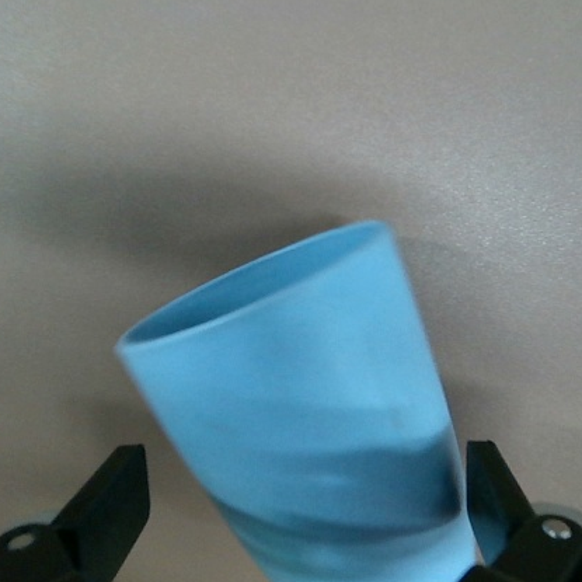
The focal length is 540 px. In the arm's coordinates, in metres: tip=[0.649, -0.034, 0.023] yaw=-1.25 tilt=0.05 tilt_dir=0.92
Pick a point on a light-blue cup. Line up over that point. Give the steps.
Light-blue cup: pixel (289, 379)
Going straight down, the gripper lands at: (308, 456)
Error right in the image ≈ 0.001 m
Error up in the image ≈ 0.037 m
Image right, in the arm's axes = (cos(yaw), sin(yaw)) = (cos(-1.25), sin(-1.25)) = (0.315, -0.949)
Image up, in the arm's axes = (-sin(yaw), cos(yaw)) = (0.949, 0.315)
Move = error right * image right + error up * image up = 0.001 * (0.315, -0.949) + 0.037 * (0.949, 0.315) = (0.035, 0.011) m
New position = tip + move = (0.649, -0.034) + (0.035, 0.011) = (0.684, -0.023) m
Length of the move = sqrt(0.035^2 + 0.011^2) = 0.037 m
Lined up already (within 0.02 m)? 0.037 >= 0.02, so no
